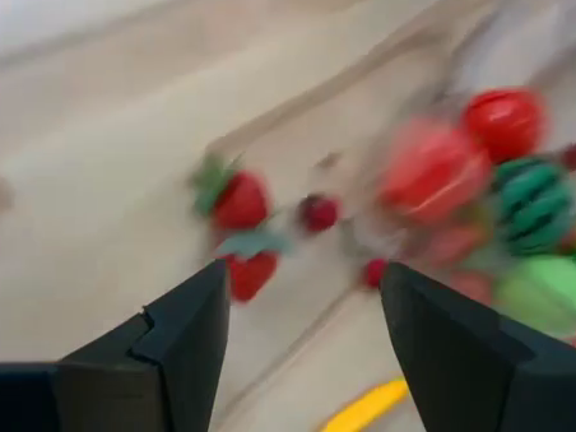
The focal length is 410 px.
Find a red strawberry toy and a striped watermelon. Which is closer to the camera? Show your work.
Red strawberry toy: pixel (231, 198), depth ≈ 21.0 cm
Striped watermelon: pixel (534, 195), depth ≈ 24.3 cm
Depths: 21.0 < 24.3
Closer: red strawberry toy
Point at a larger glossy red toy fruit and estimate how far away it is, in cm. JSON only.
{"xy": [502, 117], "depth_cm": 26.2}
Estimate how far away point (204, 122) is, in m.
0.24
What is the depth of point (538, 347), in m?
0.06
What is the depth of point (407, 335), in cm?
9.0
